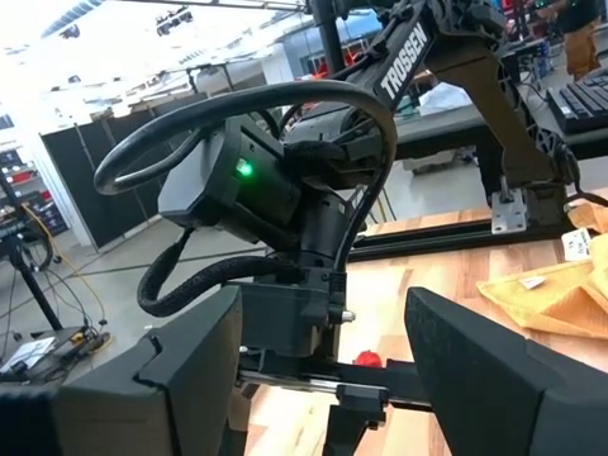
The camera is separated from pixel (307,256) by 25.3 cm.
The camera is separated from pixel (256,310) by 20.0 cm.
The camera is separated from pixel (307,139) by 27.3 cm.
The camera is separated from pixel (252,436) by 64.4 cm.
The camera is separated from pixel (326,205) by 26.9 cm.
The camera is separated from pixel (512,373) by 6.5 cm.
